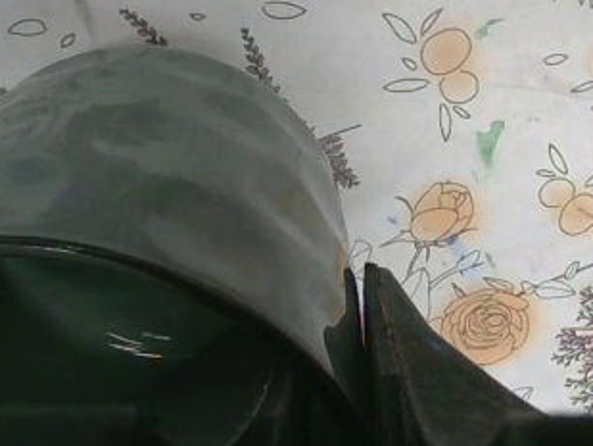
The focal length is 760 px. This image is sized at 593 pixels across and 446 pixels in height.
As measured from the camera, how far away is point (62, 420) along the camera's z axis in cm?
3.5

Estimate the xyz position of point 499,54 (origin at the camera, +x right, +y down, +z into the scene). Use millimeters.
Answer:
(51, -42, 183)

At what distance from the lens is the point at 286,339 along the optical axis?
9.5 cm

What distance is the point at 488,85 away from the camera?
0.187 m

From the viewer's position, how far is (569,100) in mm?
189

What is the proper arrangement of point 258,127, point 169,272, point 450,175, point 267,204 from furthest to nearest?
point 450,175 > point 258,127 > point 267,204 > point 169,272

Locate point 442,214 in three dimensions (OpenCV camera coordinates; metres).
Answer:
(0.040, -0.002, 0.202)

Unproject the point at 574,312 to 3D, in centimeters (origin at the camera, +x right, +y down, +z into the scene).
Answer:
(8.1, 2.6, 21.6)

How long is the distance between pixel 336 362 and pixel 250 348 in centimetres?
1.2

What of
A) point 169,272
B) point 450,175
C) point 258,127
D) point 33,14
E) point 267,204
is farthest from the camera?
point 450,175

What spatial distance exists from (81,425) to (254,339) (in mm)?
66

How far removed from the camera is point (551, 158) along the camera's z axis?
196 millimetres

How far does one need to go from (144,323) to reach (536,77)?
0.113 m

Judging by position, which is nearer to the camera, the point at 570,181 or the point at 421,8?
the point at 421,8

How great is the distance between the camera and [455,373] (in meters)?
0.089

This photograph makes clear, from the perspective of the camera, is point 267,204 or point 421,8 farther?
point 421,8

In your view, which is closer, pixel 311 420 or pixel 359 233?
pixel 311 420

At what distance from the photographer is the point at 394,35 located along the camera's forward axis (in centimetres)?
18.1

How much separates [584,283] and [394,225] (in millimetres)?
60

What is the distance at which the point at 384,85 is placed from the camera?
0.186 m

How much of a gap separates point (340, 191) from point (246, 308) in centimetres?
10.8

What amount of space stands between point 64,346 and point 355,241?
0.079 metres

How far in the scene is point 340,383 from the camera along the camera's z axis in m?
0.097
